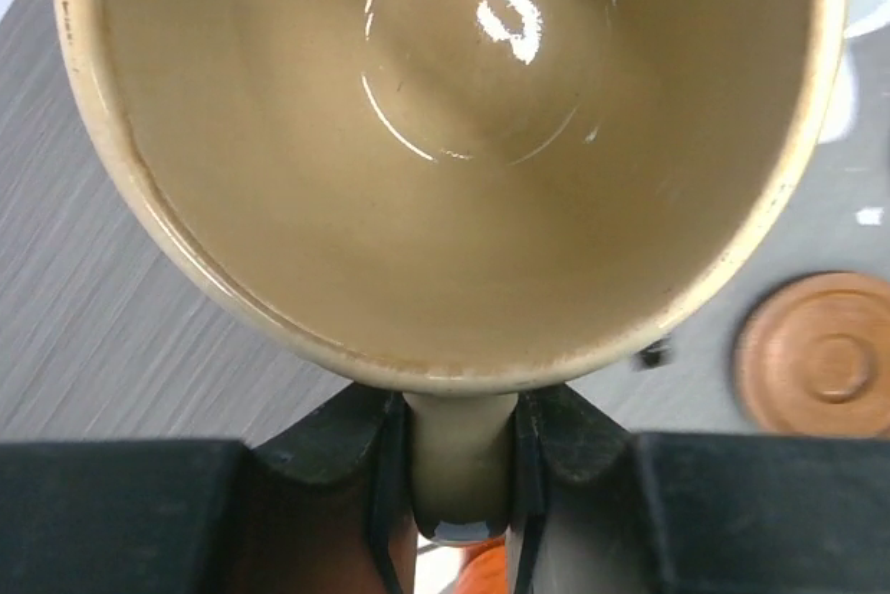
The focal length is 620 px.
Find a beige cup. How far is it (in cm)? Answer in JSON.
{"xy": [455, 121], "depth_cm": 13.6}
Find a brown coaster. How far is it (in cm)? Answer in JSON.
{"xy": [840, 351], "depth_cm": 35.2}
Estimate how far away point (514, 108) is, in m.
0.13
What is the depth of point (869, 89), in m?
0.35
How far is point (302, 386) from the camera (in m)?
0.40
